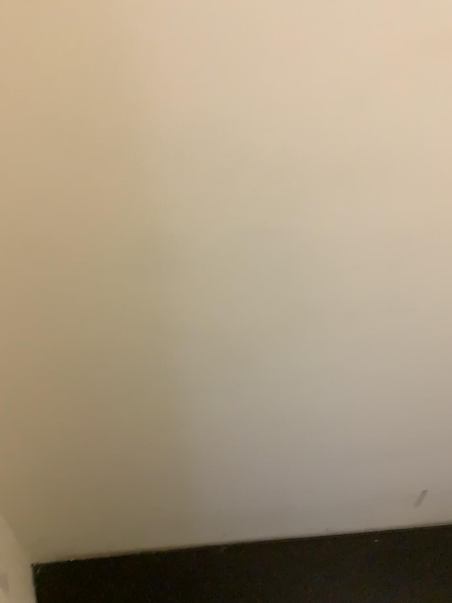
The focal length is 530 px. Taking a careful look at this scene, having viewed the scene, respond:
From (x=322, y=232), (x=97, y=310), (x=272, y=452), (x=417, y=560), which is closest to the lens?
(x=322, y=232)

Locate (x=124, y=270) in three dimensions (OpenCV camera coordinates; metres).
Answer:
(-0.17, -0.05, 0.90)

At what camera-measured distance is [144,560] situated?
1479mm

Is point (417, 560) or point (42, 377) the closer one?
point (42, 377)

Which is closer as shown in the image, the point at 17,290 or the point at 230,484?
the point at 17,290

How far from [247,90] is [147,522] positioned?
1.14 m

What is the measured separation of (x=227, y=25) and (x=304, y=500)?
3.79 ft

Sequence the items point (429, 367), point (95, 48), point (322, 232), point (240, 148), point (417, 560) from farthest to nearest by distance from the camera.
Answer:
point (417, 560), point (429, 367), point (322, 232), point (240, 148), point (95, 48)

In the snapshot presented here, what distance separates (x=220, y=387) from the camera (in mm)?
1105

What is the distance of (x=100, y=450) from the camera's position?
1207mm

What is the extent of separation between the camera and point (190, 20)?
672 mm

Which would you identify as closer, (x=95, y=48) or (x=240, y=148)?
(x=95, y=48)

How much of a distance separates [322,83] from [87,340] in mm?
606

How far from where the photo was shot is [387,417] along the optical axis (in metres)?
1.21

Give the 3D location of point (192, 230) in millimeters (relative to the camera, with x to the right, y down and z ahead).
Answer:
(-55, -116, 865)

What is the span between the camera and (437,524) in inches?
59.6

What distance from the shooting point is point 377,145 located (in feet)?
2.59

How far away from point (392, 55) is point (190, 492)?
1.08m

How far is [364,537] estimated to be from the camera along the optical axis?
150cm

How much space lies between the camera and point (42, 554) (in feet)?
4.86

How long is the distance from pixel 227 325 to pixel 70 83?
19.4 inches

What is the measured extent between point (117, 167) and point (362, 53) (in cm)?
38

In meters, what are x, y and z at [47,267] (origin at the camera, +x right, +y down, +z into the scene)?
(-0.30, -0.06, 0.89)
